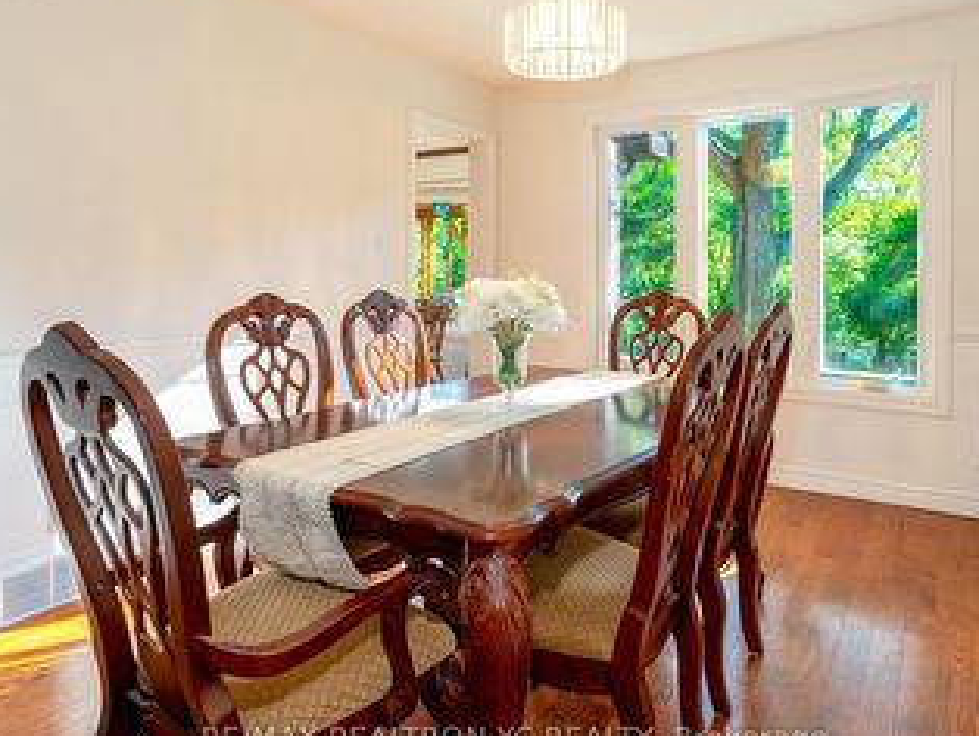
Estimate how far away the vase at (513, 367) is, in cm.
228.0
